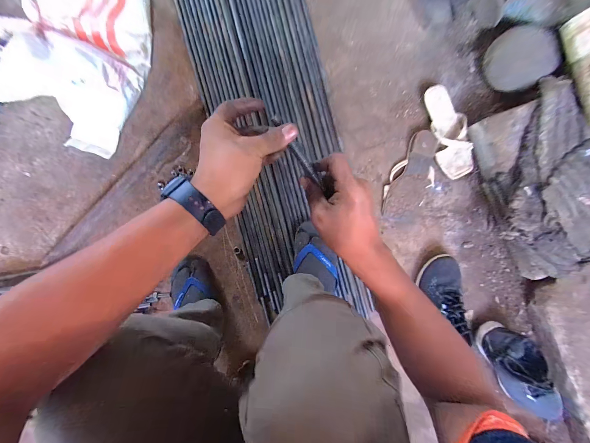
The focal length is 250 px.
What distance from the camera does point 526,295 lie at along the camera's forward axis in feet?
2.165

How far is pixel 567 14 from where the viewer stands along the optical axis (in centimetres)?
58.8

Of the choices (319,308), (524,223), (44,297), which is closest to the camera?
(44,297)

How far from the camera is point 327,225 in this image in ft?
0.895

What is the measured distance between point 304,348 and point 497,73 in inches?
33.34

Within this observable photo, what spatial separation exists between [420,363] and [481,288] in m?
0.529

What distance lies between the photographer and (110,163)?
0.665 m

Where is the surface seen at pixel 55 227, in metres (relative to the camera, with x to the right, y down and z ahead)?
(-0.658, 0.017, 0.687)

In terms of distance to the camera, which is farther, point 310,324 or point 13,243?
point 13,243

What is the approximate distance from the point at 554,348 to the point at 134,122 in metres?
1.214

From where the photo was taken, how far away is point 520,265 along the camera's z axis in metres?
0.650

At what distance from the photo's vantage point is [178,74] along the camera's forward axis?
674 mm

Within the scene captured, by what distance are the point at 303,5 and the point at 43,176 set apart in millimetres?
818

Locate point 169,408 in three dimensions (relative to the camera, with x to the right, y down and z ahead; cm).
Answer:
(-13.6, 20.2, 27.2)

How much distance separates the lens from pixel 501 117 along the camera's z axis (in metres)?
0.605

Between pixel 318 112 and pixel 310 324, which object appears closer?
pixel 310 324

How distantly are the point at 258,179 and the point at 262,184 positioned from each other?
16 millimetres

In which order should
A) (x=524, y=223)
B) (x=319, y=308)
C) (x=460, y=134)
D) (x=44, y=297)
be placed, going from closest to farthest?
(x=44, y=297)
(x=319, y=308)
(x=524, y=223)
(x=460, y=134)

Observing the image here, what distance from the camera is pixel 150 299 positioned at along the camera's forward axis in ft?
2.040

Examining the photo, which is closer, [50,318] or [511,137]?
[50,318]

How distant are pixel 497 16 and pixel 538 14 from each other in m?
0.091

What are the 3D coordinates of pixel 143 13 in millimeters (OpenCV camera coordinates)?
(-374, -515, 620)

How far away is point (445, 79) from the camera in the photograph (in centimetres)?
68.8
